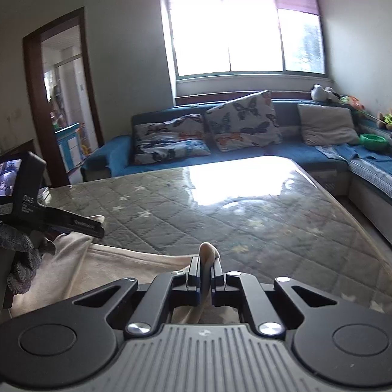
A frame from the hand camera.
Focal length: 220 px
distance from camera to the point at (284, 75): 2.3 meters
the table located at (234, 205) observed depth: 0.4 meters
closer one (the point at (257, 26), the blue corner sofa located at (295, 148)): the blue corner sofa located at (295, 148)
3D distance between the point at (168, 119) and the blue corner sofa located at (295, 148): 1.1 meters
